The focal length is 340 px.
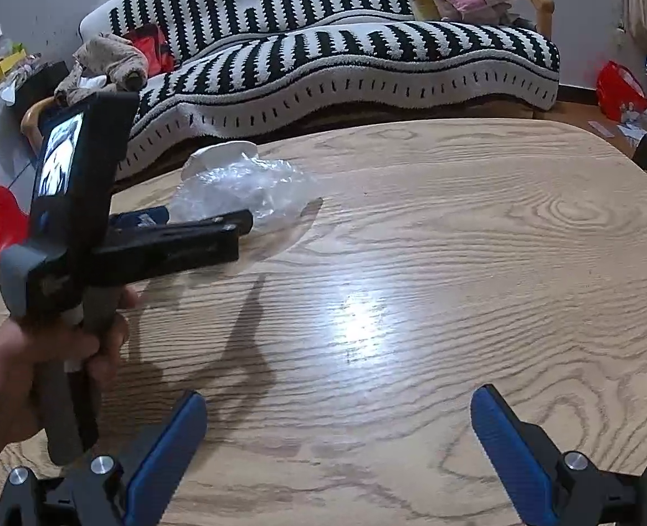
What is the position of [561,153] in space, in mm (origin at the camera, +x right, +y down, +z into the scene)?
(282, -141, 321)

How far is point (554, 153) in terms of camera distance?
322 mm

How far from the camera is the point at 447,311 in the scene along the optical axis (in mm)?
212

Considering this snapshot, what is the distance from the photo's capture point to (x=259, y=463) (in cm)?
16.6

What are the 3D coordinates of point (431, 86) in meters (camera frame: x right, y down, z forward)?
(0.258, -0.447, 0.735)

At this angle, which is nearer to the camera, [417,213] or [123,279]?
[123,279]

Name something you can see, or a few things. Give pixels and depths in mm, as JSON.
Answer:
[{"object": "bag", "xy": [245, 192], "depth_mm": 274}]

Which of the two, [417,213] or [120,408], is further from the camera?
[417,213]

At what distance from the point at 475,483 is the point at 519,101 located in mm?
960

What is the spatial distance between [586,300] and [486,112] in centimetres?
76.9

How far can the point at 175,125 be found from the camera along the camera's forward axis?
76.2 centimetres

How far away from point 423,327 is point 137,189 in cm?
42.4

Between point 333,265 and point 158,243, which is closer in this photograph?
point 158,243

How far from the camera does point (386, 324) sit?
214 millimetres

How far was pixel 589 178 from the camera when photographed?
28.4 centimetres

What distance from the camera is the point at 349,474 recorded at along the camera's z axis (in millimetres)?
154

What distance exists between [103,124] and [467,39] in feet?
2.903

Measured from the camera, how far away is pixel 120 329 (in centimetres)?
17.7
